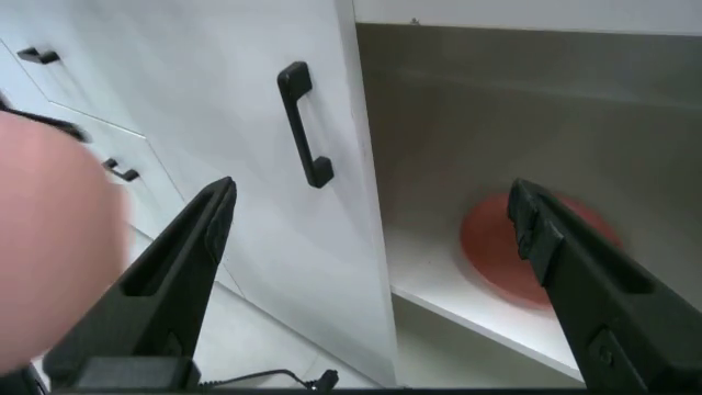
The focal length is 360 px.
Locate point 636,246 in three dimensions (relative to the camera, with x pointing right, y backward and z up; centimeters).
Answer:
(31.2, -38.4, -5.1)

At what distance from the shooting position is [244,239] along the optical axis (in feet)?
1.76

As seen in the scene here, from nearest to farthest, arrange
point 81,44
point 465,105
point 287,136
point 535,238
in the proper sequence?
point 535,238, point 287,136, point 81,44, point 465,105

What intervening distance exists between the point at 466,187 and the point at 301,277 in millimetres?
260

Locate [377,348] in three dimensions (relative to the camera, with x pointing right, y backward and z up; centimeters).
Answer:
(4.2, -51.3, -21.4)

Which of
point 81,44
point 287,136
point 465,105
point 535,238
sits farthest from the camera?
point 465,105

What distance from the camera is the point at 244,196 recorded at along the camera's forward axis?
430 mm

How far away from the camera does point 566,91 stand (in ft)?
1.93

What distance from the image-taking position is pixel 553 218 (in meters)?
0.10

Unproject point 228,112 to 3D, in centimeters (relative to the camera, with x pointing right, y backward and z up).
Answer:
(-11.0, -32.8, 8.0)

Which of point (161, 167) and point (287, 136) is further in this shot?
point (161, 167)

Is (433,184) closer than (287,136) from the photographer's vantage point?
No

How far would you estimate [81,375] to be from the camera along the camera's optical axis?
61 mm

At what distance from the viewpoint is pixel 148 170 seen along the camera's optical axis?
609 millimetres

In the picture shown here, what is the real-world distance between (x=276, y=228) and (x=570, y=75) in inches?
21.21

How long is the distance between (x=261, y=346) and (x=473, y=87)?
70.5 centimetres

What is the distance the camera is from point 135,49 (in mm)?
350

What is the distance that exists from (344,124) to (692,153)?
49.6cm

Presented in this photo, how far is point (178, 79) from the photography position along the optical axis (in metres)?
0.34

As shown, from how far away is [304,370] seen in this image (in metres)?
0.75

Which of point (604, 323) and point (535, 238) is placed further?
point (535, 238)

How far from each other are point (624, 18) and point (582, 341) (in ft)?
0.42

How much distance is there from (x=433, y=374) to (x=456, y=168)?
0.34 metres
